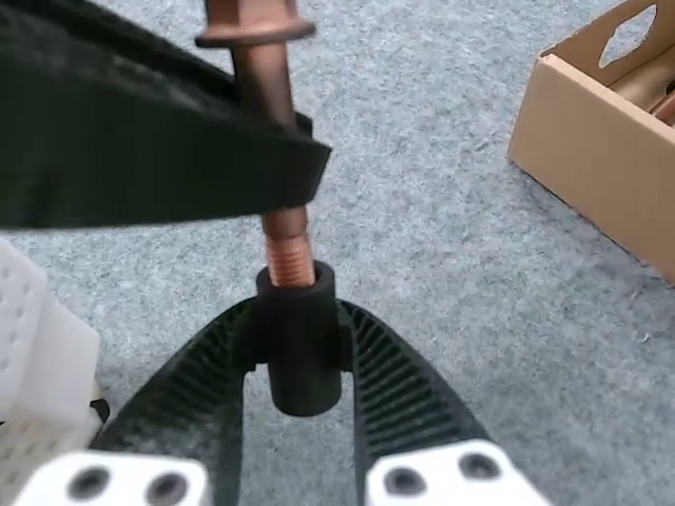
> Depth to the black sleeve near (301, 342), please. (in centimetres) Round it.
12 cm
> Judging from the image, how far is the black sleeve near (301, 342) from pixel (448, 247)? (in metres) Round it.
0.15 m
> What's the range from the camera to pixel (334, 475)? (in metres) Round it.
0.19 m
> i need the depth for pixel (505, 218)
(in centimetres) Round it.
25 cm
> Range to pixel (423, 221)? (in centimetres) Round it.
25 cm
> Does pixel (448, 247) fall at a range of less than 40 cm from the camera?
Yes
